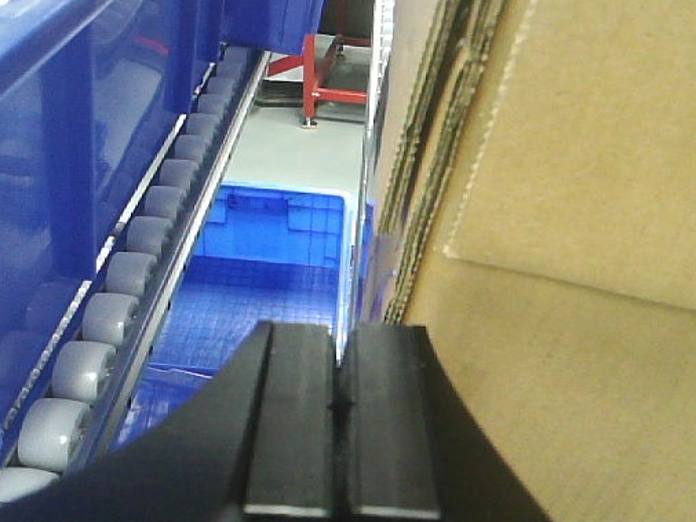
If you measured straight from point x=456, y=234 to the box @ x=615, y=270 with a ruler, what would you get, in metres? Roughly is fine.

0.04

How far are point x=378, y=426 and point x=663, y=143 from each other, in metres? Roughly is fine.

0.11

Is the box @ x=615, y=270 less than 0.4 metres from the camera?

yes

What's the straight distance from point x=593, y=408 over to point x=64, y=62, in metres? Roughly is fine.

0.23

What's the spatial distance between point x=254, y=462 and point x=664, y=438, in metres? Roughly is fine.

0.20

